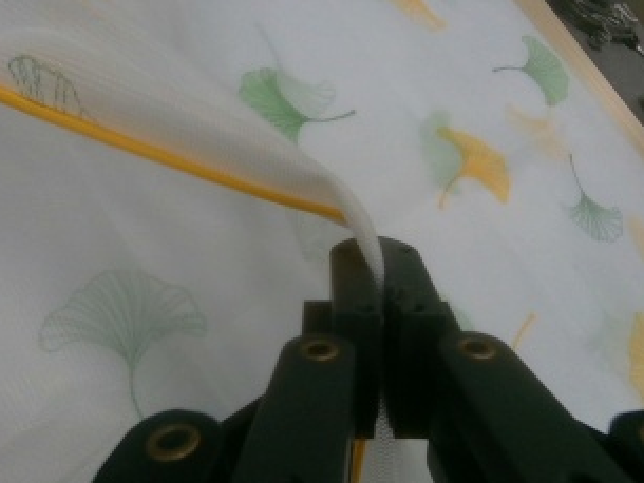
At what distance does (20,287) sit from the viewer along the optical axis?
0.507ft

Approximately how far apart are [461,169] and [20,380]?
0.736 feet

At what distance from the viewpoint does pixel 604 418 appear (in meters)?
0.226

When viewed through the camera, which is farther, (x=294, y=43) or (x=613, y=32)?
(x=613, y=32)

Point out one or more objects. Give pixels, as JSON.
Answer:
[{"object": "fabric", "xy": [197, 108]}]

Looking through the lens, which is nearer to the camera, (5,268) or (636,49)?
(5,268)

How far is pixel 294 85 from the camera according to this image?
238 millimetres

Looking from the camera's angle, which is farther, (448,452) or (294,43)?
(294,43)

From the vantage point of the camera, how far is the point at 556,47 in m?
0.353

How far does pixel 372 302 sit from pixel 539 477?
0.141 ft

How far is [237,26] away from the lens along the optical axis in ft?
0.788

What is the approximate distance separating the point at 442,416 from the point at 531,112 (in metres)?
0.287

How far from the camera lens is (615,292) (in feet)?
0.873

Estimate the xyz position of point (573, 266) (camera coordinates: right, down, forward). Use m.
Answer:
(0.144, 0.015, 0.261)

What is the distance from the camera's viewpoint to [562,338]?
23.7cm

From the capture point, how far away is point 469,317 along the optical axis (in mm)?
220

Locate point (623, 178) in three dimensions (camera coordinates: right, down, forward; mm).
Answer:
(210, -44, 315)

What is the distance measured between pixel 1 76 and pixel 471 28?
0.946ft
